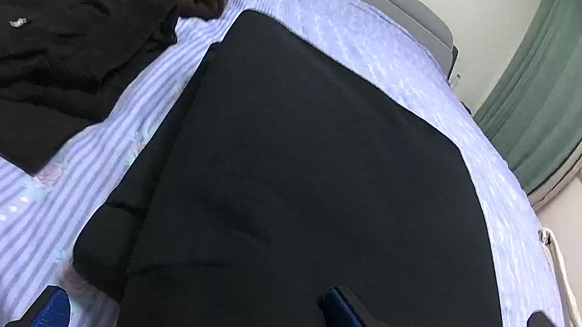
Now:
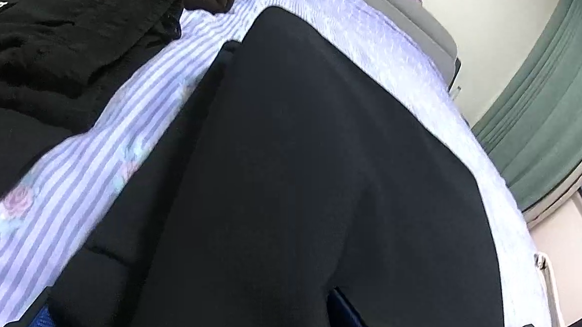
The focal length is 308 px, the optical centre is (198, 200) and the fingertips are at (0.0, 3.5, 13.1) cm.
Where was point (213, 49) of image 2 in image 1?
[204, 50]
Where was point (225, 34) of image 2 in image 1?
[217, 37]
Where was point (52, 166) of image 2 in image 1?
[77, 147]
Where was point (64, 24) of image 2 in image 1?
[78, 36]
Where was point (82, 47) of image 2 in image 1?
[95, 54]
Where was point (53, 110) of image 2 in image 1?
[75, 104]
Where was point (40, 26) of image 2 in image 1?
[58, 38]
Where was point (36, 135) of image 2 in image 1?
[63, 124]
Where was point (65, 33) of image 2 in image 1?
[80, 43]
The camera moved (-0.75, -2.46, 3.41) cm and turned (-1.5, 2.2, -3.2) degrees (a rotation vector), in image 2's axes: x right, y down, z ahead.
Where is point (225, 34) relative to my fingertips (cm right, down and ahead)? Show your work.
Same point in image 1: (217, 37)
Lens distortion: large, but it mostly cancels out here
Corrected for the turn = (217, 37) rotated by (1.5, -2.2, 3.2) degrees = (215, 28)
Shift in x = 215 - 225 = -10 px
Pixels from centre = 215 - 198 = 17 px
Depth = (focal length * move right - pixels from centre * move ahead) / shift = (308 * (-0.75) - 17 * 3.41) / (-10) = (-231 - 57.97) / (-10) = -288.97 / (-10) = 28.9 cm
Right of the camera ≈ 2.9 cm
Down from the camera ≈ -17.5 cm
From the fingertips = (right, down, depth) - fingertips = (2.9, -17.5, 28.9) - (0.0, 3.5, 13.1) = (2.9, -21.0, 15.8) cm
If I closed now, would that point be between the fingertips? no
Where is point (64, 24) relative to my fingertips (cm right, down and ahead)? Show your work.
Same point in image 1: (78, 36)
Lens distortion: too large to triangulate
Depth ≈ 16.9 cm
Right of the camera ≈ -9.0 cm
Down from the camera ≈ -11.9 cm
From the fingertips = (right, down, depth) - fingertips = (-9.0, -11.9, 16.9) - (0.0, 3.5, 13.1) = (-9.0, -15.4, 3.8) cm
If I closed now, would that point be between the fingertips? no
